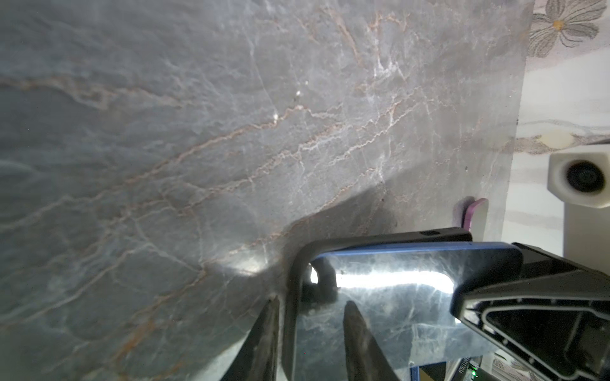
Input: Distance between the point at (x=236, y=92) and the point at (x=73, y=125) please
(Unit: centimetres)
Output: around 4.5 cm
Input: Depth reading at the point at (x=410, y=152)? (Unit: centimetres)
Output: around 16.6 cm
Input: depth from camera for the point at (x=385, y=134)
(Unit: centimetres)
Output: around 14.2 cm
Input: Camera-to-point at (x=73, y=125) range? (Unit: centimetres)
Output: around 5.5 cm
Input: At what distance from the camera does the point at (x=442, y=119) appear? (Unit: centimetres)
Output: around 19.5 cm
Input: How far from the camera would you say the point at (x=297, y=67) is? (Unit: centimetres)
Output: around 9.4 cm
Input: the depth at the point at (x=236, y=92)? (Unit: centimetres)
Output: around 7.9 cm
